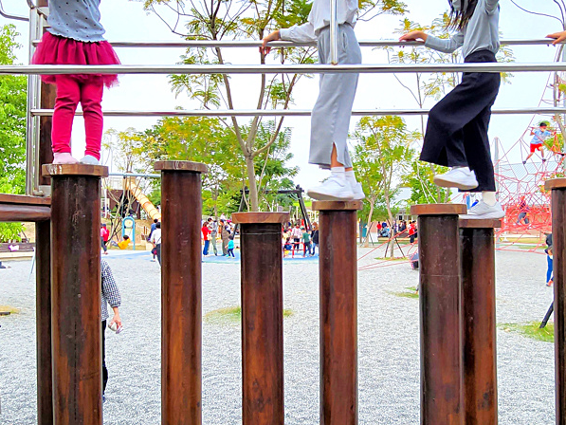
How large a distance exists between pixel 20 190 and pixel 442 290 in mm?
20188

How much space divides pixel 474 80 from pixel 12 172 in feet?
71.7

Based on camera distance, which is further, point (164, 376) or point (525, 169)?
point (525, 169)

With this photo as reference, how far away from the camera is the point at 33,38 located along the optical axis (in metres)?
3.88

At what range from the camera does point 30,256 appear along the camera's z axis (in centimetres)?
2672

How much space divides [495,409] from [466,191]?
129cm

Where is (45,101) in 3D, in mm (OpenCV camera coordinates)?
(-1723, -819, 3950)

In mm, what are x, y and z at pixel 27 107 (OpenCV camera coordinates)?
(-1762, -742, 3778)

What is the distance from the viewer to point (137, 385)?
5.77 metres

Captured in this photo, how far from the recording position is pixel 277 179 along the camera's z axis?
4875 cm

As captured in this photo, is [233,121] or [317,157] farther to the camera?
[233,121]

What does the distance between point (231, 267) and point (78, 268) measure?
17318mm

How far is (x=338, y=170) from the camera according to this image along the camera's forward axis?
9.95ft

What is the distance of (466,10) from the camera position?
134 inches

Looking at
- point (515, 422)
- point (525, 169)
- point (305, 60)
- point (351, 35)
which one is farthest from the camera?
point (525, 169)

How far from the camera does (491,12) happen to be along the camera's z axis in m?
3.24

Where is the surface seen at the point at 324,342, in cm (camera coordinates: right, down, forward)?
(22, 66, 271)

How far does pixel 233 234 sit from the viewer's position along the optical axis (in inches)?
1227

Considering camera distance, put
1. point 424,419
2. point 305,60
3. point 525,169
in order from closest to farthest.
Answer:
1. point 424,419
2. point 305,60
3. point 525,169

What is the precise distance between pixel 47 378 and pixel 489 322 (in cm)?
277

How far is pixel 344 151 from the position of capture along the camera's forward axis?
3.07 metres

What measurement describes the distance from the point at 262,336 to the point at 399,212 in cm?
5269
